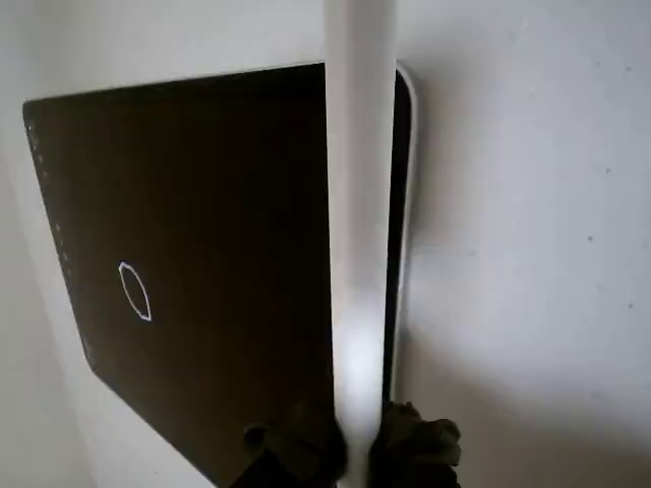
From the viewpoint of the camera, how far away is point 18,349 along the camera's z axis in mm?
378
